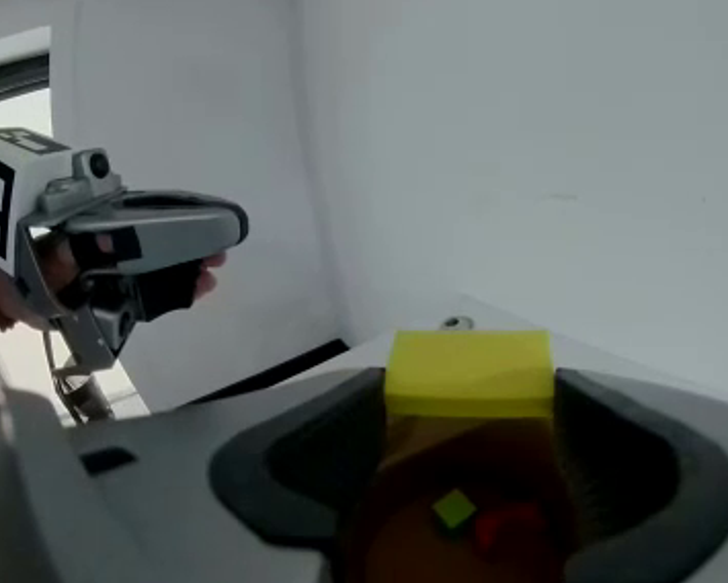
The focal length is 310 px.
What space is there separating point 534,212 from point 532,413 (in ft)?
1.373

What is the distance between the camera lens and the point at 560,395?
0.084 m

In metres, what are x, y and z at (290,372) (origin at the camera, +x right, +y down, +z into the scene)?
(-0.395, 0.428, 1.734)

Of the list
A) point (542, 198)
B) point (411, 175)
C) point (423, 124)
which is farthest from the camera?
point (411, 175)

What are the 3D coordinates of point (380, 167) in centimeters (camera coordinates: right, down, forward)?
(3.3, -33.2, 80.1)

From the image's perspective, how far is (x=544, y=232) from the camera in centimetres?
41.7

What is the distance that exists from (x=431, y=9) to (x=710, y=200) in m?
0.582

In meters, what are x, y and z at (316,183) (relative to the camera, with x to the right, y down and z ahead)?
(-0.220, -0.457, 1.335)

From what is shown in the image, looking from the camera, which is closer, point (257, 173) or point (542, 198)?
point (542, 198)

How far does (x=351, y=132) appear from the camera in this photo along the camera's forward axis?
34.92 inches

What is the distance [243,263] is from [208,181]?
0.378 meters

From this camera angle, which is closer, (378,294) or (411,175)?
(411,175)

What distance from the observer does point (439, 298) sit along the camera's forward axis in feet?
2.522

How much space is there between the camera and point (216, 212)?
176 millimetres

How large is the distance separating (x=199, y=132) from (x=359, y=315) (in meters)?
1.011

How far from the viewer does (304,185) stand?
142.6cm

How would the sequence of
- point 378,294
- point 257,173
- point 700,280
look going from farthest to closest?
point 257,173 → point 378,294 → point 700,280

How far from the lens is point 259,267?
1.466 meters

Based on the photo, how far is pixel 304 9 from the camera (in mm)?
958

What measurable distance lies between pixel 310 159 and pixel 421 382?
1.371m

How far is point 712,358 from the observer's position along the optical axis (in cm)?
24.0

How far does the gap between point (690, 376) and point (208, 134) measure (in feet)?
5.342

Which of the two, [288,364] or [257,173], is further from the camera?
[288,364]
